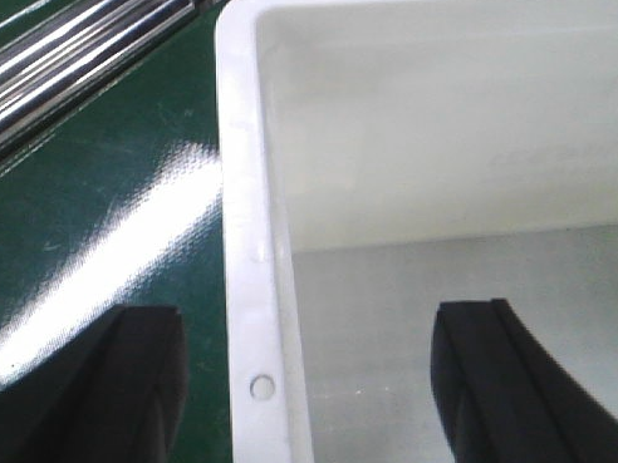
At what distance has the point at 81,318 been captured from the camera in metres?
0.398

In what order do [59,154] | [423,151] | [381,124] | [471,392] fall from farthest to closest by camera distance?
[59,154] → [423,151] → [381,124] → [471,392]

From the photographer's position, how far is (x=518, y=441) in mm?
81

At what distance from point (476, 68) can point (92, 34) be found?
0.364 meters

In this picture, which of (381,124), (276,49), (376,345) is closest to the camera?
(276,49)

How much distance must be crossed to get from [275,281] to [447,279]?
0.253m

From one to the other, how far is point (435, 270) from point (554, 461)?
0.338 meters

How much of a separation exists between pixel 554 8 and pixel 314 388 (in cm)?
24.8

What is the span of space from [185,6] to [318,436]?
0.368m

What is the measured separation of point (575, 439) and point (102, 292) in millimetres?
367

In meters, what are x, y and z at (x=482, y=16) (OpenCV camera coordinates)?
(0.067, -0.083, 0.235)

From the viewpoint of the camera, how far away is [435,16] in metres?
0.233

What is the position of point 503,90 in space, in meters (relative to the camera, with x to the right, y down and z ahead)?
(0.087, -0.063, 0.275)

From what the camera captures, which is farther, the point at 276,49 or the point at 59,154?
the point at 59,154

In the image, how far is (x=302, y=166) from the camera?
30.6 cm

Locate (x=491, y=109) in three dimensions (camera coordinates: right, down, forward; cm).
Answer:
(8.5, -5.7, 28.5)

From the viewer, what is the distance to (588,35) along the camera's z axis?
250 millimetres

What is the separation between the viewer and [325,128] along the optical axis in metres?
0.282

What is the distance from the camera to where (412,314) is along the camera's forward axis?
0.398m

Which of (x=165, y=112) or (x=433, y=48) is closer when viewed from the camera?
(x=433, y=48)

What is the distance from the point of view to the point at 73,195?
437 mm

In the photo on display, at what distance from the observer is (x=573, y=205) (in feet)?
1.286

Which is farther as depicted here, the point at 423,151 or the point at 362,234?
the point at 362,234
